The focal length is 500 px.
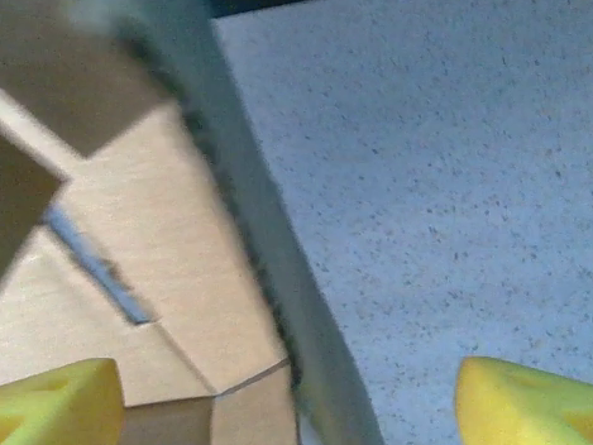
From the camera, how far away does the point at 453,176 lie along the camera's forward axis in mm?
382

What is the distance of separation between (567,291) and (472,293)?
6.1 centimetres

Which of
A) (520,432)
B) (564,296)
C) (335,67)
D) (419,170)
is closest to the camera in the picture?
(520,432)

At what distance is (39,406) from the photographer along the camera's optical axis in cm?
7.2

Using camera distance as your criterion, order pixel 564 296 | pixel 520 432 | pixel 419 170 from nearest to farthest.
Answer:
1. pixel 520 432
2. pixel 564 296
3. pixel 419 170

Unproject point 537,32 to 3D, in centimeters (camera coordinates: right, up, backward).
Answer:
(20.8, 16.4, -42.3)

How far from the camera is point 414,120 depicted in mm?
407

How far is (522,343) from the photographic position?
32.9 cm

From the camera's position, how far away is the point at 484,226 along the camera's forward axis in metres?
0.363

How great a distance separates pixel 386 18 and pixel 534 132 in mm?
172

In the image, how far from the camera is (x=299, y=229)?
1.265 feet

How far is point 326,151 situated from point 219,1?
0.651 feet

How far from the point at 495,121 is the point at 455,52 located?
0.255ft

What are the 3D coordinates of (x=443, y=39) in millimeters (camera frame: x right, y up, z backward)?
(130, 162, -436)

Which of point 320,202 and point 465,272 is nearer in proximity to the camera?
point 465,272

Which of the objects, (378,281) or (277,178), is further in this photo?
(277,178)

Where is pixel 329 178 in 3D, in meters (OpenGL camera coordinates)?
(0.026, 0.035, -0.399)

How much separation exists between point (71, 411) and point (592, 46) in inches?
18.49

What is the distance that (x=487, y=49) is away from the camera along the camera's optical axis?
1.390 feet

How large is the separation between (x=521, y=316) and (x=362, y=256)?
113 mm

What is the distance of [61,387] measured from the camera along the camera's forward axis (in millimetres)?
78

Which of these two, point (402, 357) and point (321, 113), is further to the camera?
point (321, 113)

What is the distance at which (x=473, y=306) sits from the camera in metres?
0.342
